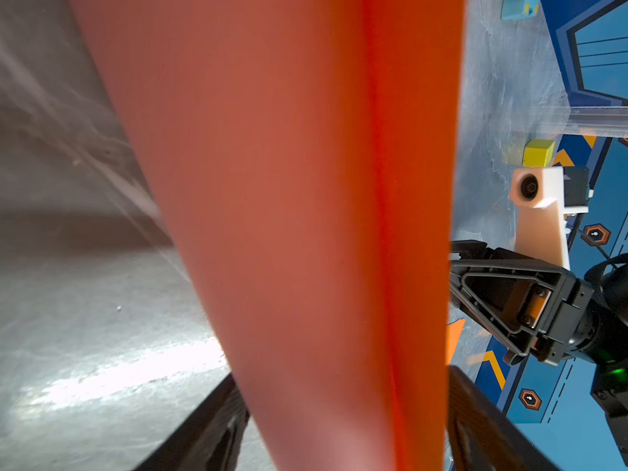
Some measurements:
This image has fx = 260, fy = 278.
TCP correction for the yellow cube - right: 28.0 cm, then up: 1.7 cm
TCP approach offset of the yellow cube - 32.9 cm
